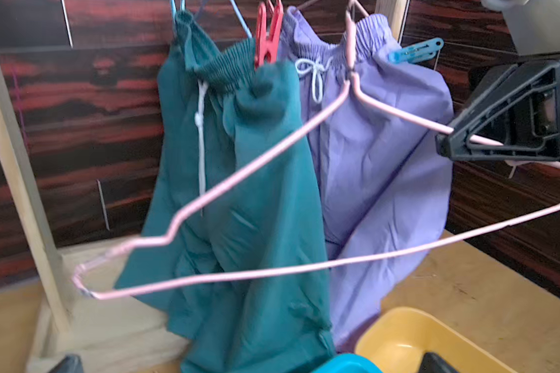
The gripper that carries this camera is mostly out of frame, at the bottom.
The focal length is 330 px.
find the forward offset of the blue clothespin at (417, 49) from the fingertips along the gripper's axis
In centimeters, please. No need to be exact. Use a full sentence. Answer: The forward offset of the blue clothespin at (417, 49) from the gripper's fingertips along the gripper's axis is 32 cm.
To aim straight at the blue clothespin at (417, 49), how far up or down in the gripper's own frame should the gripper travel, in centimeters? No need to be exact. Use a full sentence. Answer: According to the wrist camera, the blue clothespin at (417, 49) sits relative to the claw's center line at 4 cm up.
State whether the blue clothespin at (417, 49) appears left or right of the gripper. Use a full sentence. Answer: With respect to the fingers, the blue clothespin at (417, 49) is located on the right.
